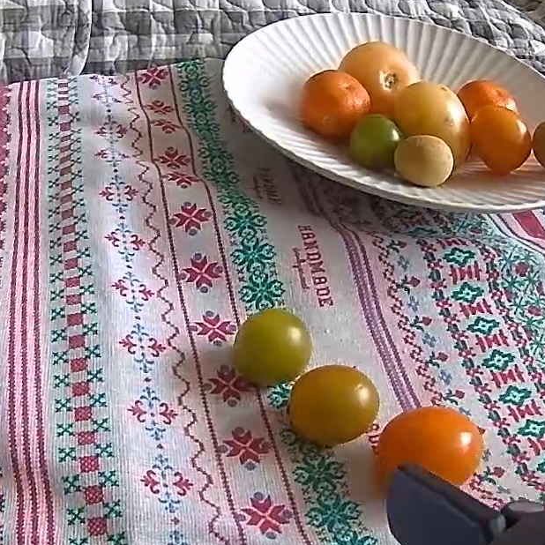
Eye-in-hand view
width of the green tomato seen at (272, 351)?
[1] 0.6 in [2] 1.1 in [3] 2.2 in
2
I need to know which is nearer the camera, the green tomato seen at (272, 351) or the patterned cloth seen at (18, 279).
[1] the green tomato [2] the patterned cloth
1
what is distance of the orange tomato seen at (497, 132) to the camera
[1] 44.8 in [2] 28.6 in [3] 11.7 in [4] 18.3 in
3
Between the green tomato seen at (272, 351) and the orange tomato seen at (497, 132), how far is it?
[1] 6.9 in [2] 3.8 in
1
